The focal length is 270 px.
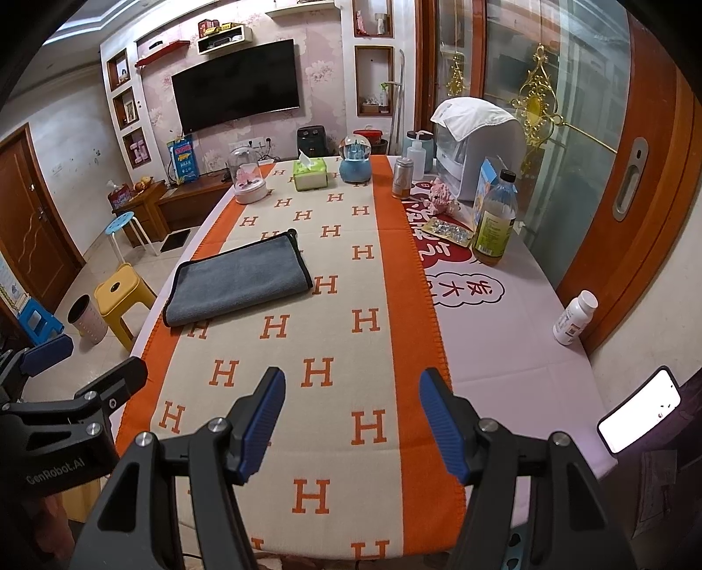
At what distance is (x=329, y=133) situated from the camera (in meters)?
1.910

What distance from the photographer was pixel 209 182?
1.917 meters

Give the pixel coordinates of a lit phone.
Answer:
(639,410)

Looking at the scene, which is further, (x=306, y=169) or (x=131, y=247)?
(x=131, y=247)

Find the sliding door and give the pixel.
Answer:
(614, 176)

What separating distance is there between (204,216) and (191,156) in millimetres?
619

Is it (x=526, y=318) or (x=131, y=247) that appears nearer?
(x=526, y=318)

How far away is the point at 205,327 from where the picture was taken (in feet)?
1.403

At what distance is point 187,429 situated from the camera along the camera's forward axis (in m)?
0.305

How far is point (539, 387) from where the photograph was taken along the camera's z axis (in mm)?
328

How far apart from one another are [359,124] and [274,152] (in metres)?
0.772

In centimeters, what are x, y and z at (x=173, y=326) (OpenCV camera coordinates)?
(-34.1, 4.8, 42.9)

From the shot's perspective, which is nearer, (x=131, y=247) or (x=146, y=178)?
(x=146, y=178)

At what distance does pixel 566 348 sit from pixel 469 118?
557mm

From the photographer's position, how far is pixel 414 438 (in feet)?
0.987

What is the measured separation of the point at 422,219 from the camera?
62.6 cm

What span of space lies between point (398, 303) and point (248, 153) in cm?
60.3

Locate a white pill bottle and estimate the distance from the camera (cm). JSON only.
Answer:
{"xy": [575, 318], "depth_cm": 32.8}

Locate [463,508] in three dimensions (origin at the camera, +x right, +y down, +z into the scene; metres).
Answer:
(0.134, 0.248, 0.230)

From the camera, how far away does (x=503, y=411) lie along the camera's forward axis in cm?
31.2
